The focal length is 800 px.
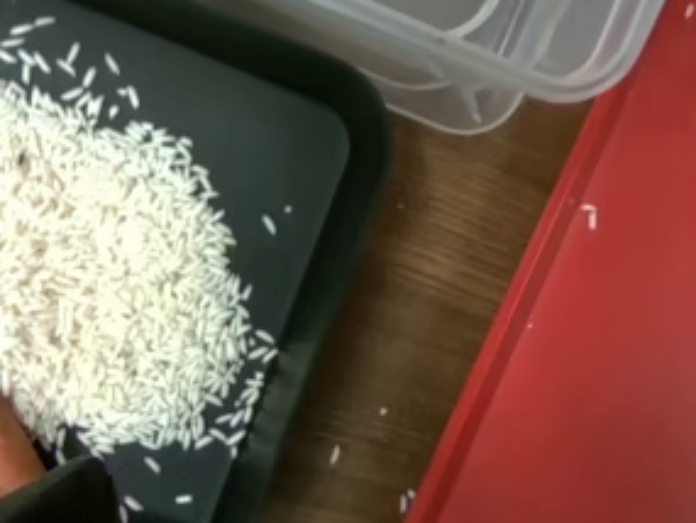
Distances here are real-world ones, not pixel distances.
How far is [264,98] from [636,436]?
183 millimetres

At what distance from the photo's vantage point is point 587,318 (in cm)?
28.5

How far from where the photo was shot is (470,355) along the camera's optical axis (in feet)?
0.940

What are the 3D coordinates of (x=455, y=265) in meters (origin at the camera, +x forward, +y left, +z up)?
(0.283, -0.039, -0.001)

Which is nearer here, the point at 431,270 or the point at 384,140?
the point at 384,140

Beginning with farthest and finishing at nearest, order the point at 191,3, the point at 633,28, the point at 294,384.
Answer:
the point at 294,384
the point at 191,3
the point at 633,28

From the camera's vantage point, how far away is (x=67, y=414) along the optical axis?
27.7cm

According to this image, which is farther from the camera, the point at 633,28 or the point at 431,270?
the point at 431,270

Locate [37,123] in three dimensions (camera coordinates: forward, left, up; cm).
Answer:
(26.7, 9.4, 4.3)

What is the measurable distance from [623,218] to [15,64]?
0.682 feet

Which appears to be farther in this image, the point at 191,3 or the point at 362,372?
the point at 362,372

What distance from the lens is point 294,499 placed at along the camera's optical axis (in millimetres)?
289

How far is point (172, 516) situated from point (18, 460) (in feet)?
0.166

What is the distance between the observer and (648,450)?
0.957 feet

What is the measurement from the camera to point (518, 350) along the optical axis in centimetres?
28.5

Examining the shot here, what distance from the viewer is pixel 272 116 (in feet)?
0.891

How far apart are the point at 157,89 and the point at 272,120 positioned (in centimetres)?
3.7

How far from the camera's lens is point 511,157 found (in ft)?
0.916

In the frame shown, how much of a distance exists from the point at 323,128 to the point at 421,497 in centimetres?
13.4

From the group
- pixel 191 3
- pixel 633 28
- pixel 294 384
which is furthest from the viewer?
pixel 294 384

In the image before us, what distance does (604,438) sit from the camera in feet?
0.952

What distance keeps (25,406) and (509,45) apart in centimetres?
19.6

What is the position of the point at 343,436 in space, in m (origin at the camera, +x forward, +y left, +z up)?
(0.287, 0.000, -0.061)
